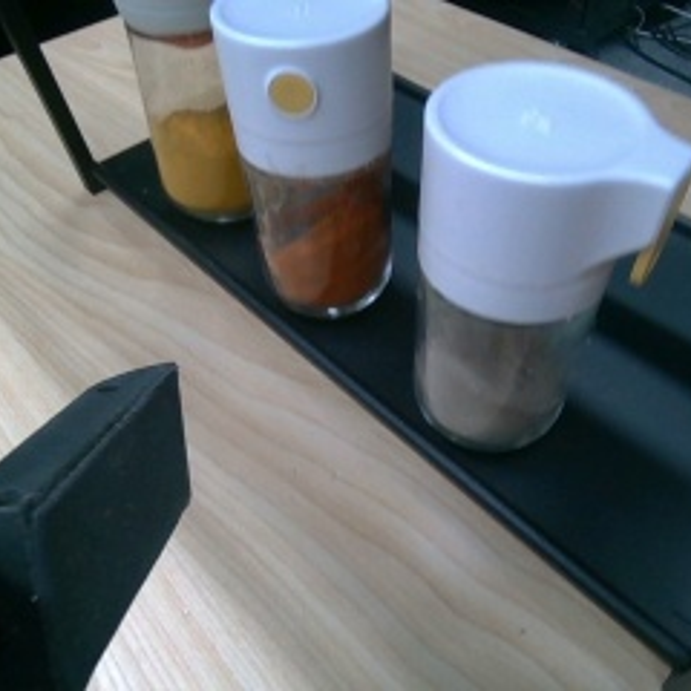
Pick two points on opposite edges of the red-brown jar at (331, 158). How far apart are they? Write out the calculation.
Physical size ~ 5.2 cm
Opposite edges: (243, 158), (387, 158)
Apparent size = 387 - 243 = 144 px
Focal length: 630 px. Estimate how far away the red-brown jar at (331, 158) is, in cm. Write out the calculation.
Depth = focal length * physical size / apparent size = 630 * 5.2 / 144 = 22.8 cm
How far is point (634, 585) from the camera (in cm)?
21.4
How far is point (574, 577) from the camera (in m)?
0.214
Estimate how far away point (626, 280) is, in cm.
30.6
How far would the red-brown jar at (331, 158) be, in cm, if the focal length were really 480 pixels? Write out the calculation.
Depth = focal length * physical size / apparent size = 480 * 5.2 / 144 = 17.3 cm
